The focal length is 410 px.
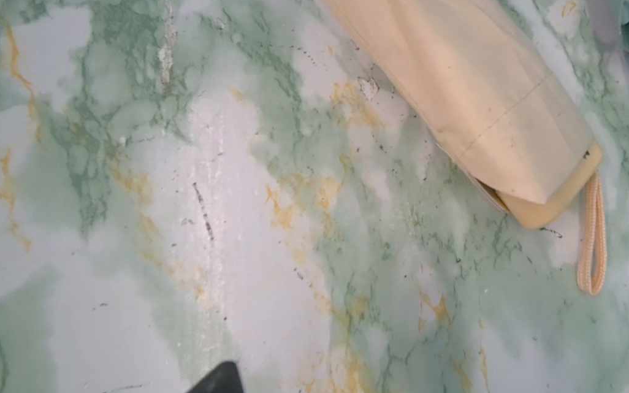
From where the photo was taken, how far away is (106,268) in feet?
0.712

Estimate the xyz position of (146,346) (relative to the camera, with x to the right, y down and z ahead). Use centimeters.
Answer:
(-6.6, 5.7, 20.8)

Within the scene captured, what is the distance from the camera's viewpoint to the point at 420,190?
0.195 m

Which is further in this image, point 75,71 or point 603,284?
point 75,71

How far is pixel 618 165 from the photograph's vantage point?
0.582 ft

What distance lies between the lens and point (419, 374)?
0.602 feet

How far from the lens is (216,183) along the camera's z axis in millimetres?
214

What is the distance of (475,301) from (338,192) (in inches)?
3.15

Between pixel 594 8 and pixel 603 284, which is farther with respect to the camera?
pixel 594 8

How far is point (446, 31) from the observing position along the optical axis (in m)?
0.144

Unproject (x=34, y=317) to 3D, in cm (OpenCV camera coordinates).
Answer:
(-11.1, 4.5, 21.9)

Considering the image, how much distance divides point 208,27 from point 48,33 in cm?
7.7

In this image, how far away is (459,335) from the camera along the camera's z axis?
182 mm

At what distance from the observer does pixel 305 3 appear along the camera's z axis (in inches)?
8.71

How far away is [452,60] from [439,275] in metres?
0.094

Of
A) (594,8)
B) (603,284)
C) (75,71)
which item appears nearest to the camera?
(603,284)

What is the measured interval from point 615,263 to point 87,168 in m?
0.253

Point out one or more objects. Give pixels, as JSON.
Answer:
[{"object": "beige umbrella", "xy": [553, 203]}, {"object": "looped cord", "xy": [590, 243]}]
